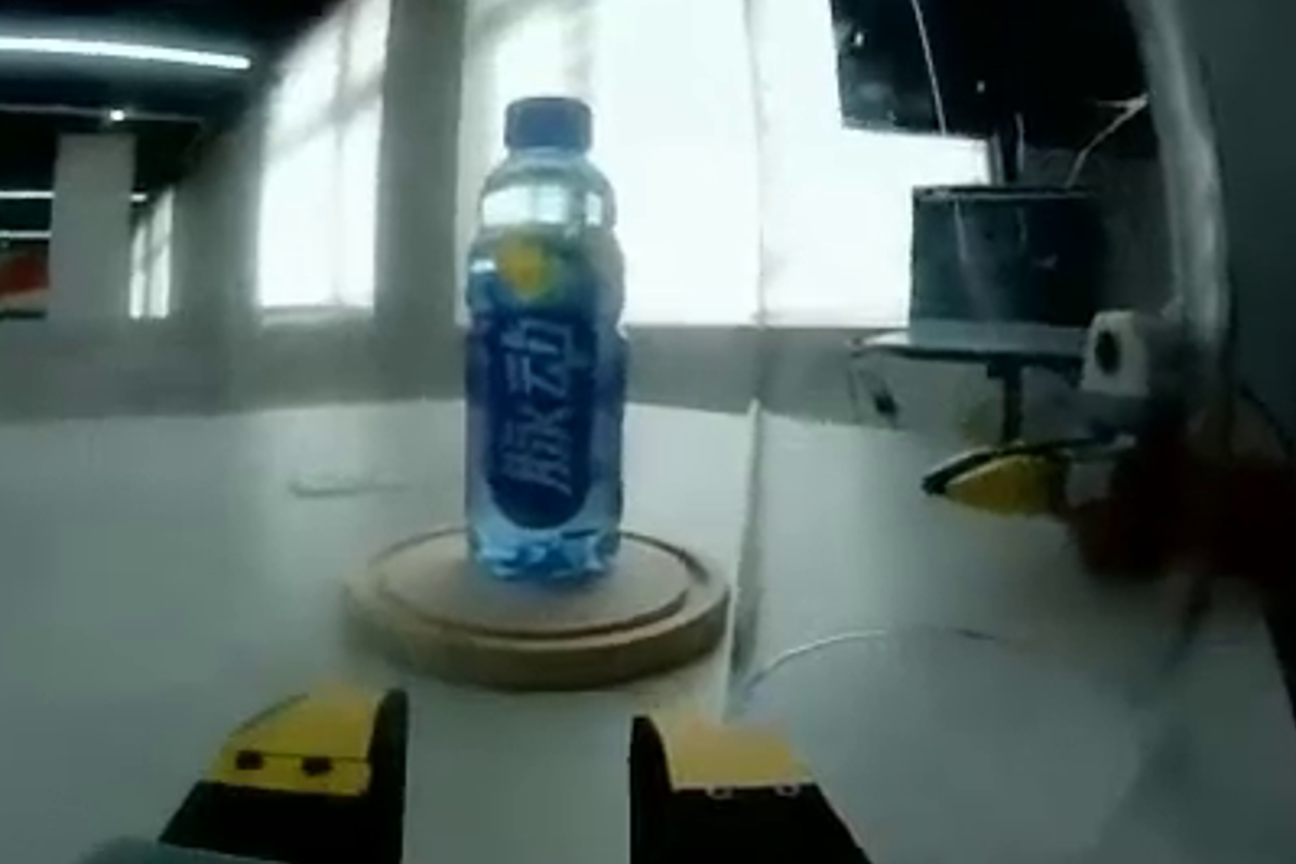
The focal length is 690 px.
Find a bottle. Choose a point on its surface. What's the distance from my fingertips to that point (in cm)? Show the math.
Where the fingertips would meet: pixel (538, 681), depth: about 12.4 cm
Bottle: pixel (547, 352), depth: about 28.2 cm
Forward = object depth - fingertip depth = 28.2 - 12.4 = 15.8 cm
Right of the fingertips: about 0.1 cm
Down from the fingertips: about -7.6 cm
Total distance = sqrt(forward^2 + right^2 + down^2) = sqrt(15.8^2 + 0.1^2 + (-7.6)^2) = 17.5 cm
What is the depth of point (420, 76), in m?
2.491
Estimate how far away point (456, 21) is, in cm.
231.7
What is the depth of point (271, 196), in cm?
356.6
